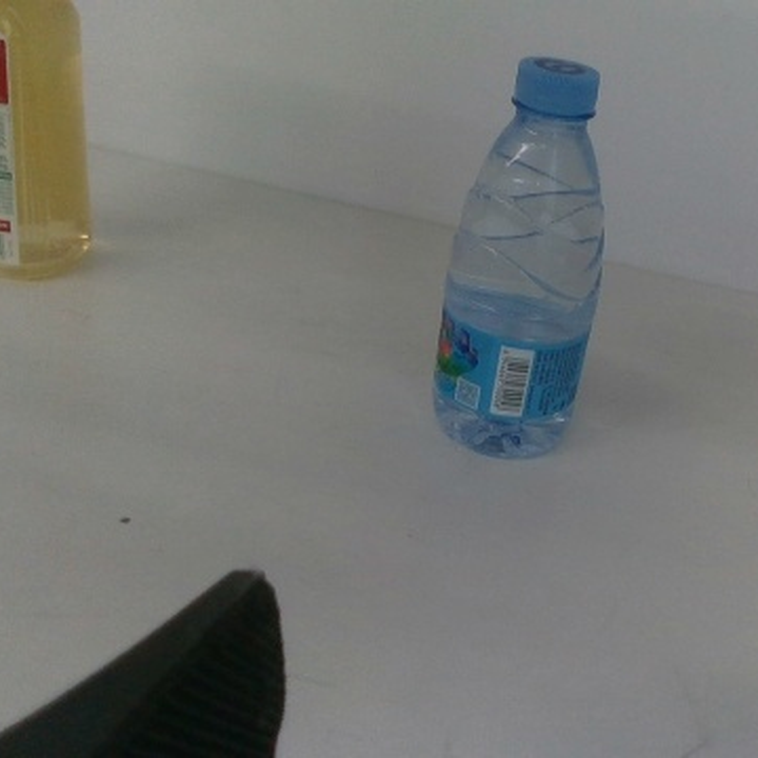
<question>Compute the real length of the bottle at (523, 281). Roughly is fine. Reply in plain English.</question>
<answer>About 166 millimeters.</answer>
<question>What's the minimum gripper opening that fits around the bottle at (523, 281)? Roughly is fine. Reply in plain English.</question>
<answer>Around 62 millimeters, I'd say.</answer>
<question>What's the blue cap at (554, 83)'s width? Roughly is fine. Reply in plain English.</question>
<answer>Just about 31 millimeters.</answer>
